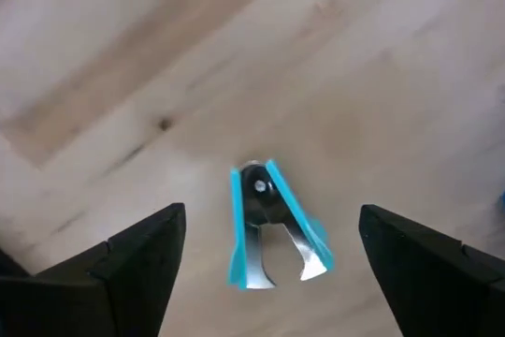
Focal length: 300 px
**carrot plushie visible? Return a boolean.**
false

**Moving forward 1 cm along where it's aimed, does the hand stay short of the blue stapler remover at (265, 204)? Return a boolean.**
true

